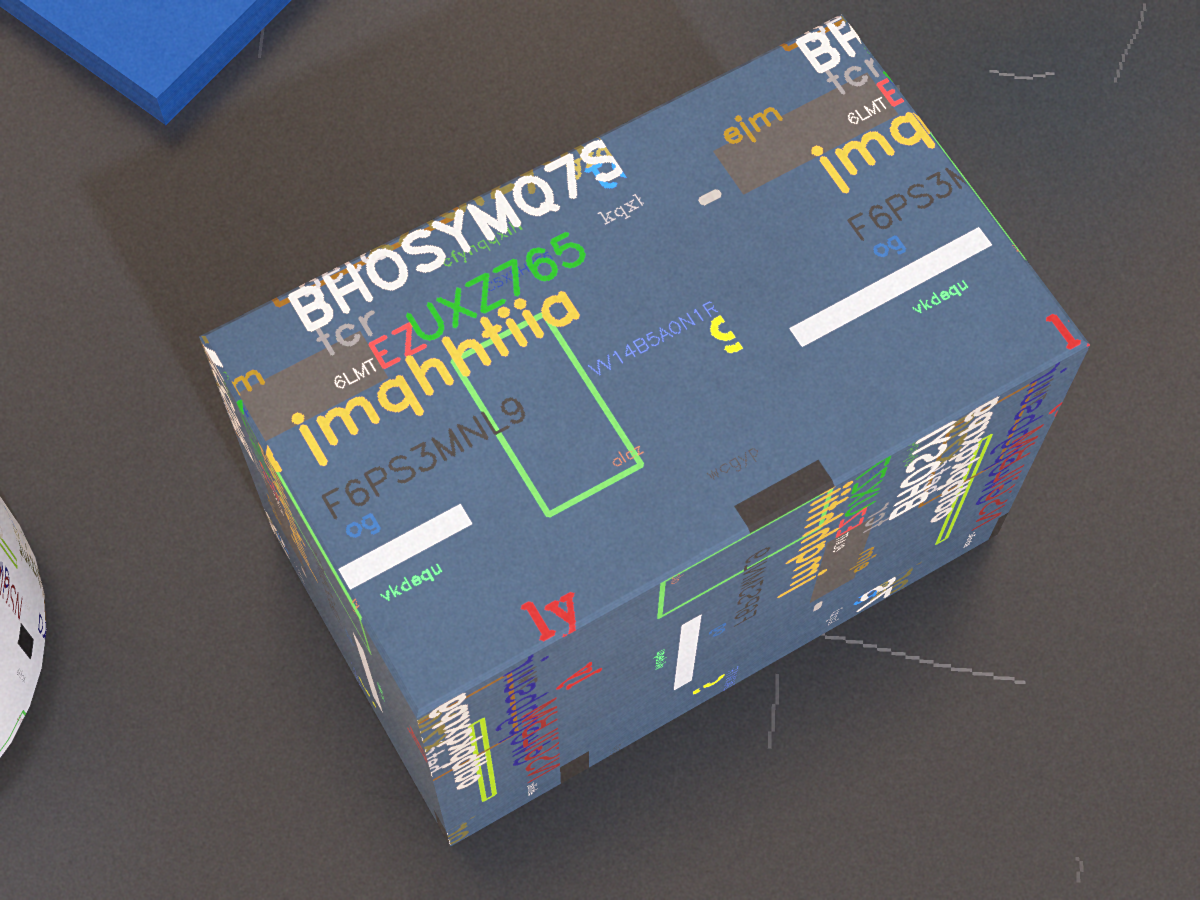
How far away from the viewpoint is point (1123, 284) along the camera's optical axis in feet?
1.326

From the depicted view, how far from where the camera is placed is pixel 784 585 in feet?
1.095

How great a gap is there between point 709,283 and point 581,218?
0.072 feet

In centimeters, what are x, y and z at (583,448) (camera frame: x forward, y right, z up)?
(30.4, -0.2, 0.0)

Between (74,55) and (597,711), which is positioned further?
(74,55)

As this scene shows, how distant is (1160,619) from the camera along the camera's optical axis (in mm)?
378

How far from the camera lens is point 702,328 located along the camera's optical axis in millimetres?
312

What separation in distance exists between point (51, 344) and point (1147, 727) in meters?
0.210

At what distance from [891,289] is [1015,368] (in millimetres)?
22

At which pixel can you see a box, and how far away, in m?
[646, 418], 0.306 m

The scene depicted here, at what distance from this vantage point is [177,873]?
359 mm

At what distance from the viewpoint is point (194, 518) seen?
0.384 m

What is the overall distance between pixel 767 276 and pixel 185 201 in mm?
143

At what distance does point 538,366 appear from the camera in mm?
310

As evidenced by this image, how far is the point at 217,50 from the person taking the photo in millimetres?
416

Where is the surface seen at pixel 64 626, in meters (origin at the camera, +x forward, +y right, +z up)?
(0.376, -0.094, -0.031)

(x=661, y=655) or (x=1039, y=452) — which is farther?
(x=1039, y=452)

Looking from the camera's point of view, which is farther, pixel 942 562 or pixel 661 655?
pixel 942 562
